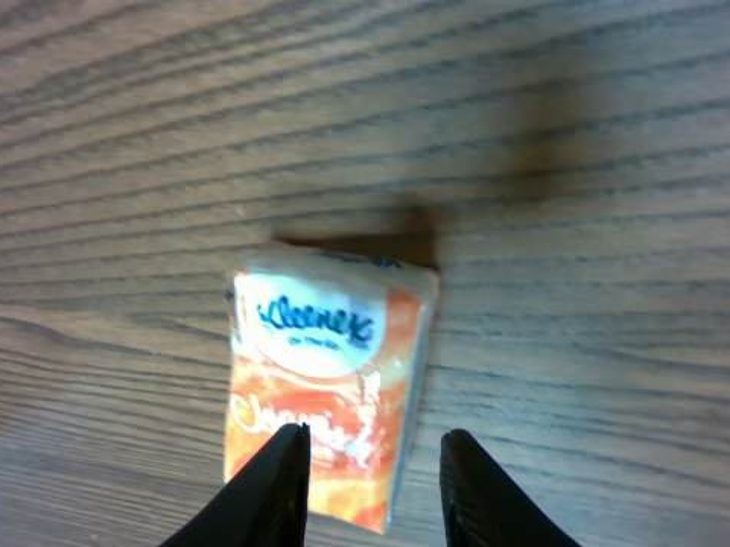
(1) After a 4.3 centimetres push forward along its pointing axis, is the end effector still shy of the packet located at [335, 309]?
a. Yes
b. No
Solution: b
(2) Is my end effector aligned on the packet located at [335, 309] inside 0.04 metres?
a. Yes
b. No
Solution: a
